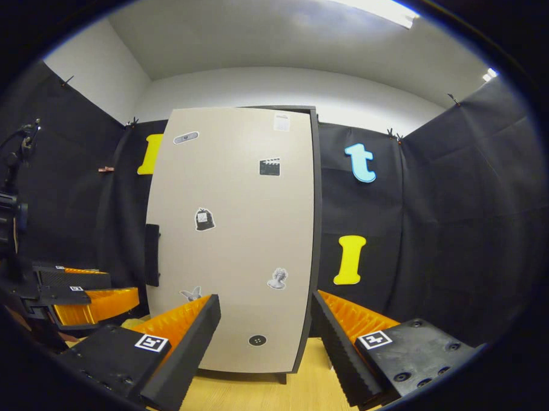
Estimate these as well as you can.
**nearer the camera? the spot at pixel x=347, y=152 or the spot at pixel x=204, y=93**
The spot at pixel x=347, y=152.

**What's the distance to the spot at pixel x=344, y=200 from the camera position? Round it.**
39 inches.

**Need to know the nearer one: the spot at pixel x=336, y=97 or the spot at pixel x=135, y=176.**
The spot at pixel x=135, y=176.

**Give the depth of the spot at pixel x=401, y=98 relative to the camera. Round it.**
52 inches.

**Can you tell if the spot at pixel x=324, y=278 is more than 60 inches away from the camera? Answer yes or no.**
No.

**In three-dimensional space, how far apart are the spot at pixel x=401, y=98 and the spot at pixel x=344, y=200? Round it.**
59 inches.

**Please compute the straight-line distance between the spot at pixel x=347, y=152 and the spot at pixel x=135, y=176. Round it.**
51 inches.

